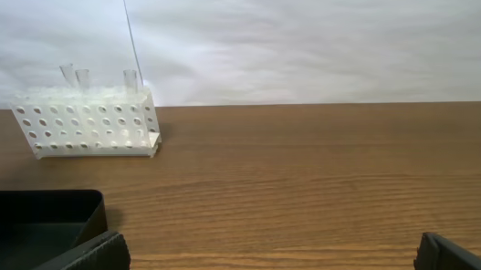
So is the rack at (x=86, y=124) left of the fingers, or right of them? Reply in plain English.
Compared with the jaws, the rack at (x=86, y=124) is off to the left.

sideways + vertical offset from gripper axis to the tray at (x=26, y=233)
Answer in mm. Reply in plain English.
The in-plane displacement from the gripper axis to the tray at (x=26, y=233) amounts to 270 mm to the left and 151 mm down.

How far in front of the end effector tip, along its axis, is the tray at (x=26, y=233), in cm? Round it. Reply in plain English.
Only counting the approach direction, the tray at (x=26, y=233) is forward of the fingertip plane by 17 cm.

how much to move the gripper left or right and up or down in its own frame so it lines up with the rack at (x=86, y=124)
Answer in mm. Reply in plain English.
To line the gripper up with the rack at (x=86, y=124) in its own frame, it should move 276 mm to the left and 87 mm down.

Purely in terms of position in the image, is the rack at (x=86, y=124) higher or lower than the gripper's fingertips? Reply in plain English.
The rack at (x=86, y=124) is higher in the image.

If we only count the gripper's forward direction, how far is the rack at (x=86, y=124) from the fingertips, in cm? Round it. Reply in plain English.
For the fingertips to be even with the rack at (x=86, y=124), the arm must advance 33 cm.

